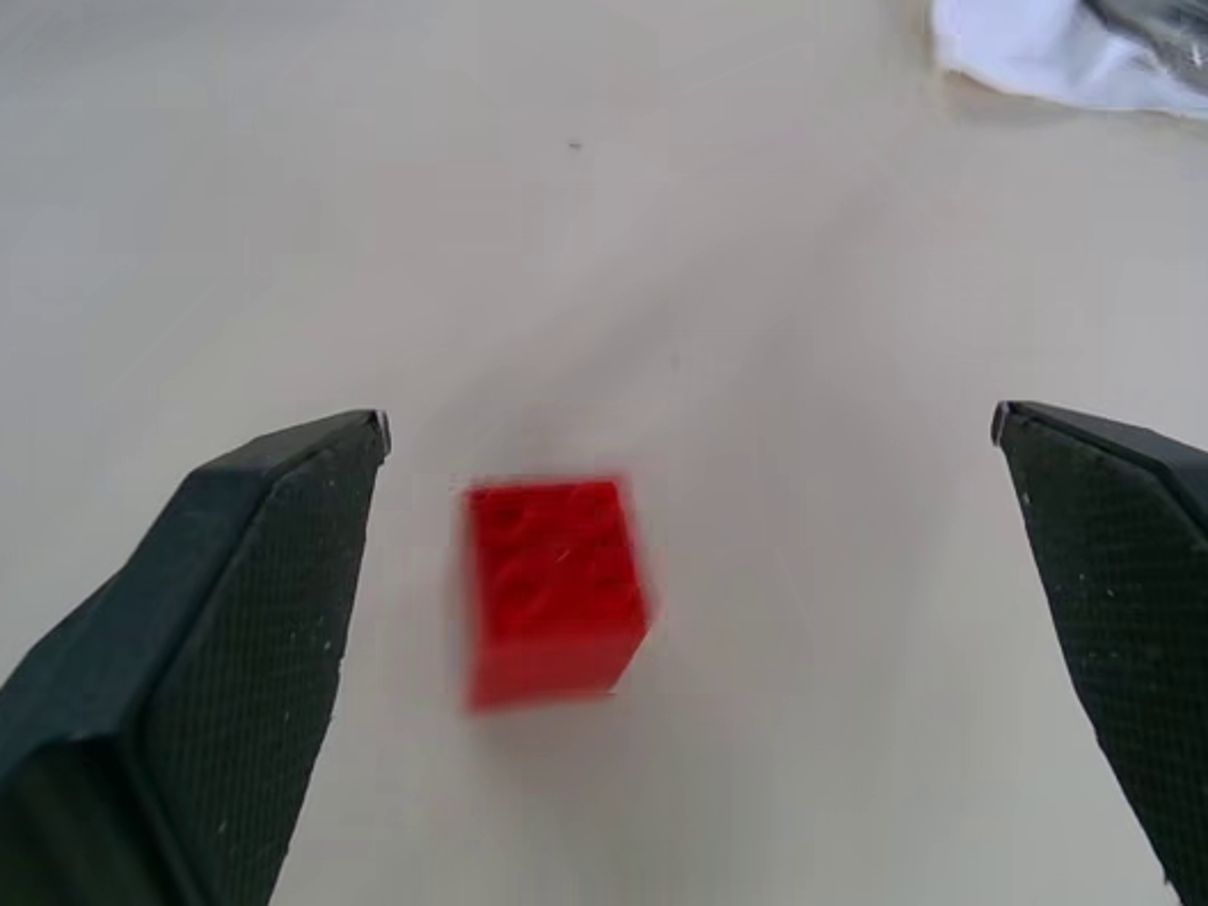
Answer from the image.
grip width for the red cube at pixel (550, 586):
3.2 centimeters
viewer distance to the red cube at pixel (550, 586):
16.4 centimeters
